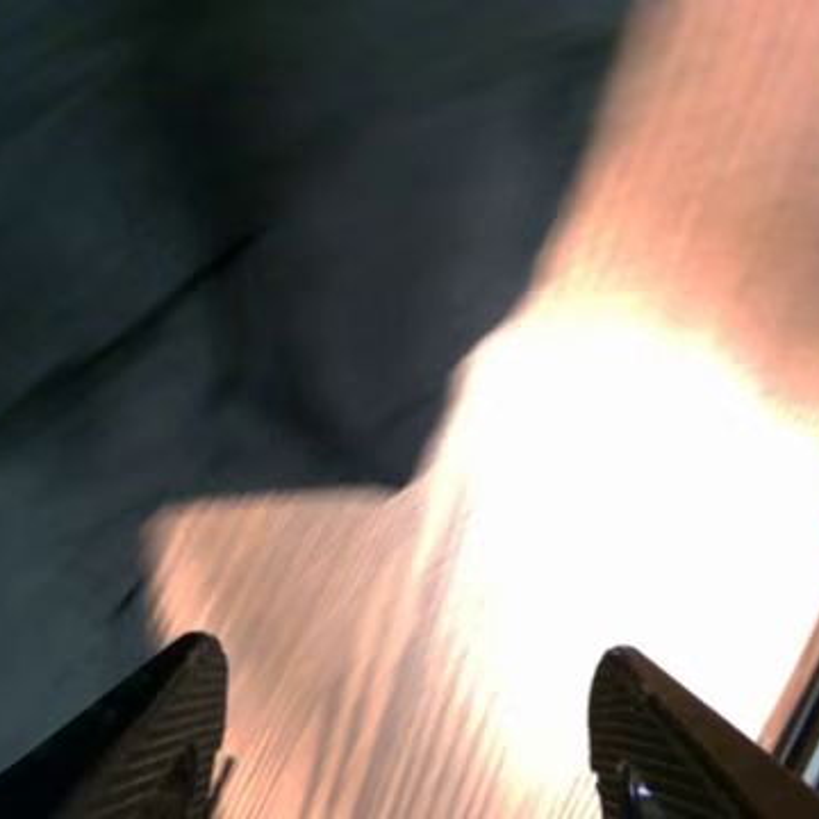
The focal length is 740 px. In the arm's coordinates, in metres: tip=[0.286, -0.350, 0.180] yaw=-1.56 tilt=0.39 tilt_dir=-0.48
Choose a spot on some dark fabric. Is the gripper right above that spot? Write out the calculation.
Dark fabric: at (110, 240)
Going straight down, the gripper lands at: (316, 445)
Gap right in the image ≈ -0.071 m
Gap up in the image ≈ 0.074 m
Image right, in the arm's axes = (cos(yaw), sin(yaw)) = (cos(-1.56), sin(-1.56)) = (0.011, -1.000)
Image up, in the arm's axes = (-sin(yaw), cos(yaw)) = (1.000, 0.011)
Move = gap right * image right + gap up * image up = -0.071 * (0.011, -1.000) + 0.074 * (1.000, 0.011) = (0.073, 0.072) m
New position = tip + move = (0.286, -0.350) + (0.073, 0.072) = (0.359, -0.278) m
Length of the move = sqrt(0.073^2 + 0.072^2) = 0.103 m
Lined up (within 0.02 m)? 0.103 >= 0.02, so no
